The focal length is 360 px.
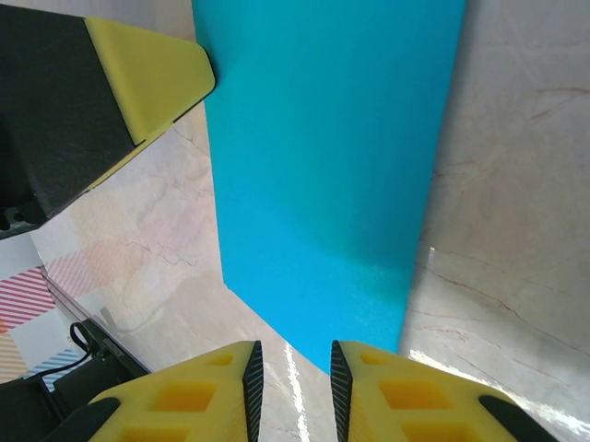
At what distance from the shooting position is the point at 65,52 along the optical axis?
0.315 feet

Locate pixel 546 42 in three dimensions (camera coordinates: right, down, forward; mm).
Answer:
(47, -33, 66)

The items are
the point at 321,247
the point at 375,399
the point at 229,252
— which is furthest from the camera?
the point at 229,252

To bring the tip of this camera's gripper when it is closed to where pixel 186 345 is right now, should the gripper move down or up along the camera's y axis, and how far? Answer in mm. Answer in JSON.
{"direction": "down", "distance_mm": 53}

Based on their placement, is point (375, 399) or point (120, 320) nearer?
point (375, 399)

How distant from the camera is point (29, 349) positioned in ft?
2.046

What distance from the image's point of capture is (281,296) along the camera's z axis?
0.154m

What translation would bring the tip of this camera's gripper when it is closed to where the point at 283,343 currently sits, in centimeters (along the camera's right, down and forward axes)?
(-0.5, 2.2, 7.6)

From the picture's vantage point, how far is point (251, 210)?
0.480ft

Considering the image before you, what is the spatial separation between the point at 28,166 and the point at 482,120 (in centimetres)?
11.8

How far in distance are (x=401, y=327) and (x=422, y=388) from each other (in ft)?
0.159

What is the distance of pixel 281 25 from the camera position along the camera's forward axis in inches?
4.09

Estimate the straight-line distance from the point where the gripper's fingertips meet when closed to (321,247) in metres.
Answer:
0.044

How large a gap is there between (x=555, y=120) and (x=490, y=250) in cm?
3.2

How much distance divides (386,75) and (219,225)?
10.3cm

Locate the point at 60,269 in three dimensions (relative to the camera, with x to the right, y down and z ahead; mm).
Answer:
(-311, 64, 485)

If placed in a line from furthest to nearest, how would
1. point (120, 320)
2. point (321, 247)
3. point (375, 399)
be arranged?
point (120, 320)
point (321, 247)
point (375, 399)

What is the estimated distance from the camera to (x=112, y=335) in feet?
1.370

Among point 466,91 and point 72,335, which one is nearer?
point 466,91

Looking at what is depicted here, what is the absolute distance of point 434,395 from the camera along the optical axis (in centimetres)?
6.6

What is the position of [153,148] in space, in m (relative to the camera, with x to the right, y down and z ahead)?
(-0.070, -0.037, 0.183)

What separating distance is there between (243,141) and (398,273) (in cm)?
7.2

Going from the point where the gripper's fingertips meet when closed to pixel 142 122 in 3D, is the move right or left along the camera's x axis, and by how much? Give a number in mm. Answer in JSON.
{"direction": "left", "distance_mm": 45}

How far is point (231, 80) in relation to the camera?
12.6 cm

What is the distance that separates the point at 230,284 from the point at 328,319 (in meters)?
0.062

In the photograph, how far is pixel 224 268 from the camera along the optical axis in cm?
17.9

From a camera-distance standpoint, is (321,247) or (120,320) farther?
(120,320)
